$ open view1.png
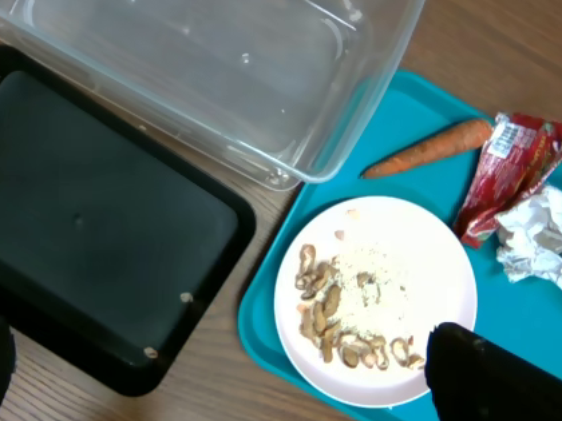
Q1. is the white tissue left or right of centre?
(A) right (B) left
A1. (A) right

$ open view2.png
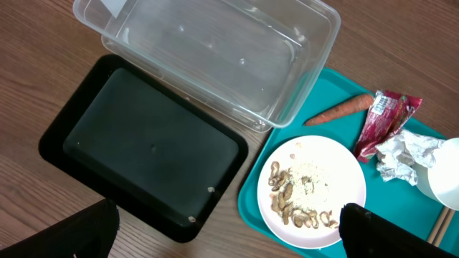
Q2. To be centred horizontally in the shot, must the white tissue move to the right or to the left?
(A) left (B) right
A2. (A) left

